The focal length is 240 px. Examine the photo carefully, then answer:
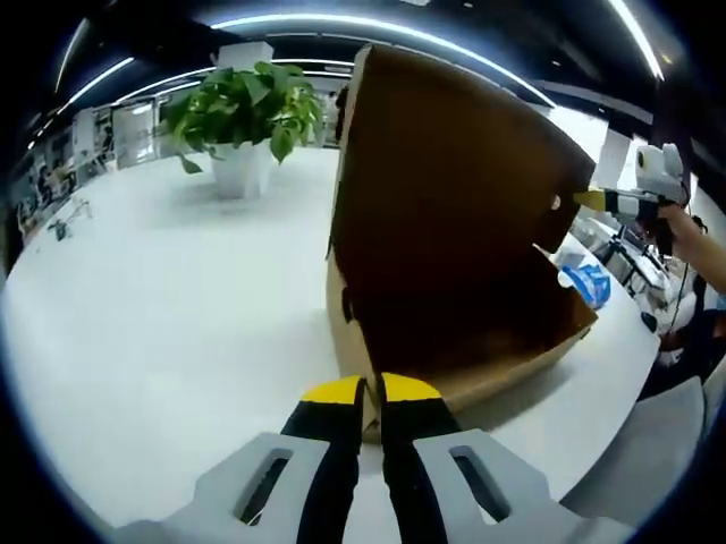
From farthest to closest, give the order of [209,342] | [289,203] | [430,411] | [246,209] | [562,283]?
[289,203] → [246,209] → [562,283] → [209,342] → [430,411]

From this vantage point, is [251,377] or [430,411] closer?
[430,411]

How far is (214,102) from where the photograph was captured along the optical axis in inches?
10.58

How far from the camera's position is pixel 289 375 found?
193 millimetres

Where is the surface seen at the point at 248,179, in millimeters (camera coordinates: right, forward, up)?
(-259, 434, 192)

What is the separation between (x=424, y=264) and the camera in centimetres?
24.8

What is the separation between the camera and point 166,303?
213 millimetres

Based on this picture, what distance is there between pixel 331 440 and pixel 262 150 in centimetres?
50.1

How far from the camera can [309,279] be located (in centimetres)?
29.6

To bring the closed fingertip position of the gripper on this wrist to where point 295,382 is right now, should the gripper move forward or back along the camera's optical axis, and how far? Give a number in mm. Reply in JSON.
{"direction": "forward", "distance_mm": 65}

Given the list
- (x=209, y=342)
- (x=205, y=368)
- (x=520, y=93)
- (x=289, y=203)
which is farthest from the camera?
(x=520, y=93)

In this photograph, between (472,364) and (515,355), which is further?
(515,355)

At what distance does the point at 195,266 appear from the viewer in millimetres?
271

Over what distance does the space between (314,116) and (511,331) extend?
55.5cm

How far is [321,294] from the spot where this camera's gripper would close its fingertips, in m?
0.168

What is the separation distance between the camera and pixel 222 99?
0.272m

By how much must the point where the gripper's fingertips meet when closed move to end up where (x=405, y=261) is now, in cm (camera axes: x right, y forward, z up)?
(3.6, 11.4, 5.9)

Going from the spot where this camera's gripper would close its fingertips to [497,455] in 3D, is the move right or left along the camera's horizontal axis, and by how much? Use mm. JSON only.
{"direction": "right", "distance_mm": 38}

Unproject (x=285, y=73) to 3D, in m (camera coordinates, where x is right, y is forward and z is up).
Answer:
(-0.154, 0.298, 0.352)

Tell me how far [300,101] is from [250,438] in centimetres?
57.2

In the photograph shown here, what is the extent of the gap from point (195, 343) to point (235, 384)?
6.7 cm

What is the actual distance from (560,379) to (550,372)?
0.022 meters

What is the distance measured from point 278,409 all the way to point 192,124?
45.9 cm

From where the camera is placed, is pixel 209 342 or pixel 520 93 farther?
pixel 520 93

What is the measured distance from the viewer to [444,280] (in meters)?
0.272

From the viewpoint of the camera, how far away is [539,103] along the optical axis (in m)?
3.564

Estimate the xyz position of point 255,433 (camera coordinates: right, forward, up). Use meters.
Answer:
(-0.093, 0.143, -0.131)
